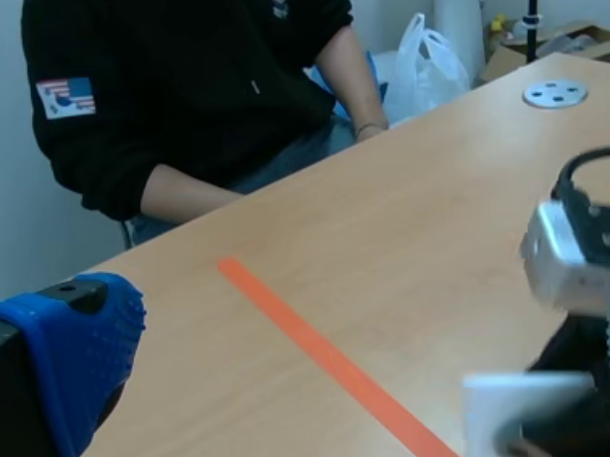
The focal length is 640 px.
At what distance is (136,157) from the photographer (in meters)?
0.883

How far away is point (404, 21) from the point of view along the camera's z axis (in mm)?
2635

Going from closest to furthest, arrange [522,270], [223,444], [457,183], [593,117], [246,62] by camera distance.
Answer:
1. [223,444]
2. [522,270]
3. [457,183]
4. [593,117]
5. [246,62]

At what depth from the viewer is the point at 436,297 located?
19.86 inches

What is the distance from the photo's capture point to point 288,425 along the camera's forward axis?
422mm

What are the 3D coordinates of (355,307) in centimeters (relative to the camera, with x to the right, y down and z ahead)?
(4.2, 6.5, 51.3)

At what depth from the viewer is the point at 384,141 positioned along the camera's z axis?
0.759 meters

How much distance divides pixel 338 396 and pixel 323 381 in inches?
0.74

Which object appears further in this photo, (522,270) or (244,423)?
(522,270)

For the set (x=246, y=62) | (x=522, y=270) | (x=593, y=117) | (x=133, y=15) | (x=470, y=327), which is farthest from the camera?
(x=246, y=62)

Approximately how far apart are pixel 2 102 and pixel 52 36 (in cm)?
18.0

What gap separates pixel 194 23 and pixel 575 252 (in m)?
0.776

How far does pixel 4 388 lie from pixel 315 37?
41.61 inches

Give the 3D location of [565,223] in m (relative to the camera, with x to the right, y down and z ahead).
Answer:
(0.101, -0.002, 0.242)

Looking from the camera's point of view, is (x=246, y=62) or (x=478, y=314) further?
(x=246, y=62)

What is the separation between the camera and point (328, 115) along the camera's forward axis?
110.2 cm

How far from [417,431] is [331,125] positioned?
78.4 centimetres

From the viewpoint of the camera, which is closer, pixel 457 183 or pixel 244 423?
pixel 244 423

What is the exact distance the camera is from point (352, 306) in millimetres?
514

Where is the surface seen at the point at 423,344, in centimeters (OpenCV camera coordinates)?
(8.8, 8.6, 46.3)

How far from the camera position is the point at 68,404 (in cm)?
9.3

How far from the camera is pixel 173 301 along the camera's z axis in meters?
0.566

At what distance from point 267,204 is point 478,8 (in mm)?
2021
